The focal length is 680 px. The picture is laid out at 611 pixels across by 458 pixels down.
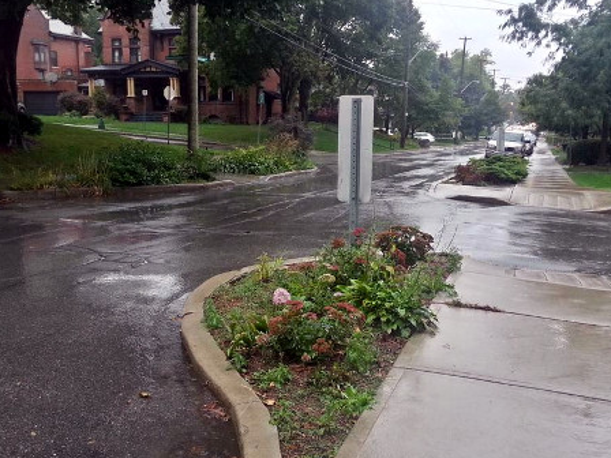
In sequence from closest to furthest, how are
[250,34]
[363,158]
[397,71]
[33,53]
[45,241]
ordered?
1. [363,158]
2. [45,241]
3. [250,34]
4. [397,71]
5. [33,53]

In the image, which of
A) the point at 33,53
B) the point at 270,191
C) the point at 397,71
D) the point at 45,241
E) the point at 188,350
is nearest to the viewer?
the point at 188,350

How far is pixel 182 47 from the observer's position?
1719 inches

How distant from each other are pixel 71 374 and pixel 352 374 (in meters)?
1.99

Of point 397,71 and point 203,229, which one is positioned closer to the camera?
point 203,229

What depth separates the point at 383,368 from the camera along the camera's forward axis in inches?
194

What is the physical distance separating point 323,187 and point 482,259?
11689mm

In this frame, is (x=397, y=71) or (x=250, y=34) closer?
(x=250, y=34)

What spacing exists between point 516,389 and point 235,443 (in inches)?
77.2

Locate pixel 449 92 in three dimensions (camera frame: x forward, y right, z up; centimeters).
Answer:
(7327, 1531, 1459)

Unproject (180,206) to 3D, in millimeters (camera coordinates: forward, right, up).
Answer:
(15268, -2805, 506)

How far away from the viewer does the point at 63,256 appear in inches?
351

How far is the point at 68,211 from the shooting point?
13.5 meters

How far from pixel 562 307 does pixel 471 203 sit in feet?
36.5

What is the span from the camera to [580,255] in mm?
10438

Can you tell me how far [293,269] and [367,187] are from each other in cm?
134

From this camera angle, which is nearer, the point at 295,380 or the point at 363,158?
the point at 295,380

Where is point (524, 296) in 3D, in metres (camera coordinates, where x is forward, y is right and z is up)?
(7.26, 2.31, -0.71)

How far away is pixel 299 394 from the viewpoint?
4.35m

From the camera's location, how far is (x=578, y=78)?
92.3 feet

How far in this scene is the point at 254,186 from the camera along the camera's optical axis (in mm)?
21350

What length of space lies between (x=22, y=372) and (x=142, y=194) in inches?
512

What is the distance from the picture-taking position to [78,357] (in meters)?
5.15
